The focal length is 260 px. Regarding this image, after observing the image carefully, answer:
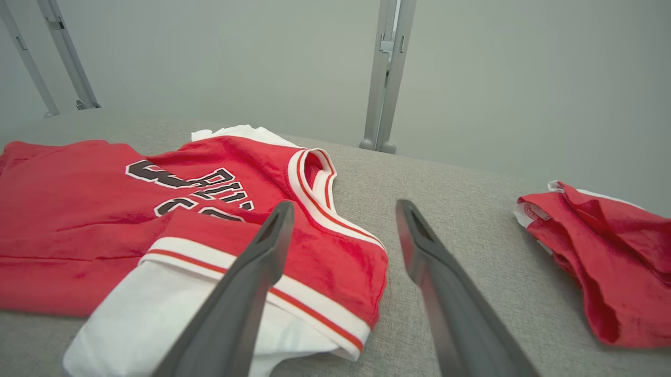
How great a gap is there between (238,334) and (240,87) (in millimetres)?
731

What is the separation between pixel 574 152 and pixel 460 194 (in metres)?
0.54

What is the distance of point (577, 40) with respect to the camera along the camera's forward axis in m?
0.48

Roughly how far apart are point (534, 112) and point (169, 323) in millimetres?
744

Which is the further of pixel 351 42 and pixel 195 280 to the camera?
pixel 351 42

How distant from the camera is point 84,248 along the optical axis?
0.613 ft

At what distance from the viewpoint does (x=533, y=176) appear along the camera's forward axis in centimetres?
65.6

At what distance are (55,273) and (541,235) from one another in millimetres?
393

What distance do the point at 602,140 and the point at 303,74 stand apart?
72.9cm

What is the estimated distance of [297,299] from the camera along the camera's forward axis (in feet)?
0.47

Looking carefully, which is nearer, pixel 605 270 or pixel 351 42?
pixel 605 270

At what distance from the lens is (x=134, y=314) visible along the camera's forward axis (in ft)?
0.45

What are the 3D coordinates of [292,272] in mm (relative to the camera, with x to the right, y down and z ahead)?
(-24, 50, 154)

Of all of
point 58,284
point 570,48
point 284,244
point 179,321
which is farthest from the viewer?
point 570,48

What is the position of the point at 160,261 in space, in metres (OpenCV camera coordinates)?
(-0.102, 0.043, 0.150)

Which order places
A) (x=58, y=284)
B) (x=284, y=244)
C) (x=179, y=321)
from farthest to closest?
1. (x=58, y=284)
2. (x=179, y=321)
3. (x=284, y=244)

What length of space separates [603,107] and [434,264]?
0.76m

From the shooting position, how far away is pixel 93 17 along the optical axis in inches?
25.89

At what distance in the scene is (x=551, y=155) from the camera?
0.62 m

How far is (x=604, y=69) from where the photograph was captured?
19.61 inches

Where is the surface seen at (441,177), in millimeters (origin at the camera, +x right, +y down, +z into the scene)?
(141, -15, 335)

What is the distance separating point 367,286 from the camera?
148 mm
